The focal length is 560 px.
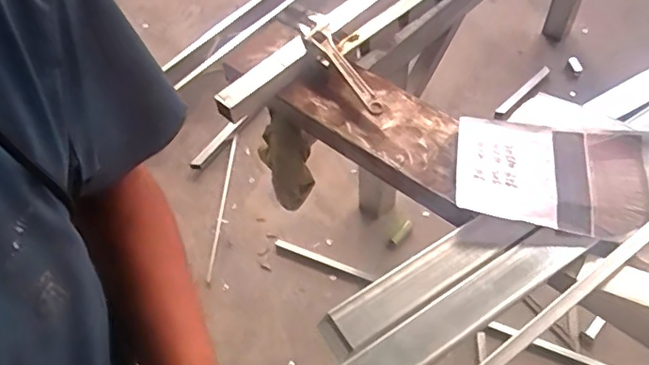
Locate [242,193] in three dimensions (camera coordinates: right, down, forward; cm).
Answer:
(-26.4, 3.5, 182.3)

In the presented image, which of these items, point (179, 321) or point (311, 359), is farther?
point (311, 359)

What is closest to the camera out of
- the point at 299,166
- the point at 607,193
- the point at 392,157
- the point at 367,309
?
the point at 367,309

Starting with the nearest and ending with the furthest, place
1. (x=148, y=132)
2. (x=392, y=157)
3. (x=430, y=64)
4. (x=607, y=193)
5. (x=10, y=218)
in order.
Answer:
(x=10, y=218)
(x=148, y=132)
(x=607, y=193)
(x=392, y=157)
(x=430, y=64)

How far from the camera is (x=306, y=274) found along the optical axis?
1.598 m

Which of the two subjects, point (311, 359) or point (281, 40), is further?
point (311, 359)

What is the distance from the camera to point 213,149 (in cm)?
192.6

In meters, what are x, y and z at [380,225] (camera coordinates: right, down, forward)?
(0.168, 0.128, 1.682)

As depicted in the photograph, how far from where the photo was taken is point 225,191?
6.038 feet

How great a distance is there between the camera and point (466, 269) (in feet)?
2.454

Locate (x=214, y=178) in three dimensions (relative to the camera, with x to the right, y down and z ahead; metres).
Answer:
(-0.361, -0.014, 1.877)

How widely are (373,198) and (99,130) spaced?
139.3cm

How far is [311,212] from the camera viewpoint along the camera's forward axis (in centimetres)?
172.7

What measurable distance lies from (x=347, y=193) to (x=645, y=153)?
99.5cm

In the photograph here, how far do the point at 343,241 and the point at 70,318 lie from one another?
134.9cm

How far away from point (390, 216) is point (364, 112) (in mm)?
767

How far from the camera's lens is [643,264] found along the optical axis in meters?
0.757

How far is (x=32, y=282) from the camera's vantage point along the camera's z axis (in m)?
0.294

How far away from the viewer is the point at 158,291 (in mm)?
473

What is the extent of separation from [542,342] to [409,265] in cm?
83.0

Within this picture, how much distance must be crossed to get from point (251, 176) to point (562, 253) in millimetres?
1247

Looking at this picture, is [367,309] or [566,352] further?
[566,352]

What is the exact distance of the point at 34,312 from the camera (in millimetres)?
300
